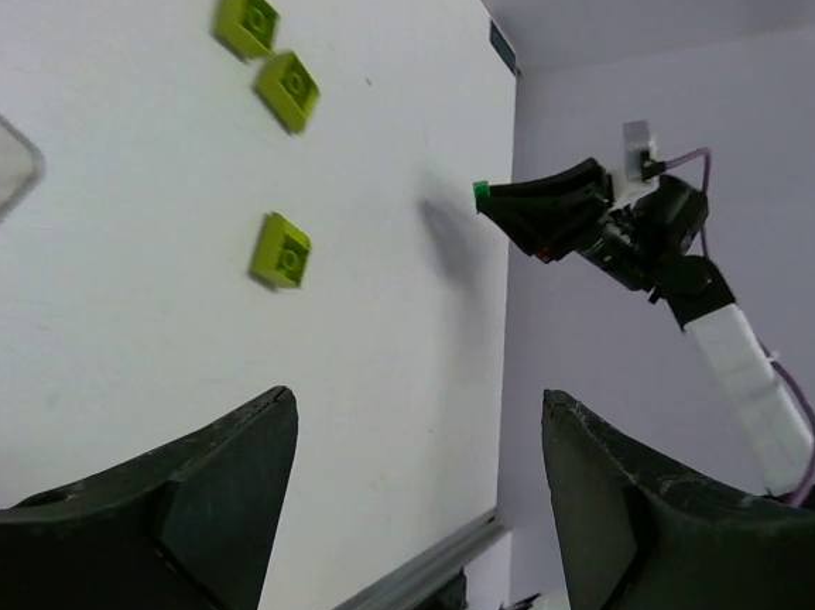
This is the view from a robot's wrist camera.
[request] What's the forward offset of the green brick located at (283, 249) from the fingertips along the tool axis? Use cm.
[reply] 22.0 centimeters.
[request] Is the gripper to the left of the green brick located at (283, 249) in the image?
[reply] no
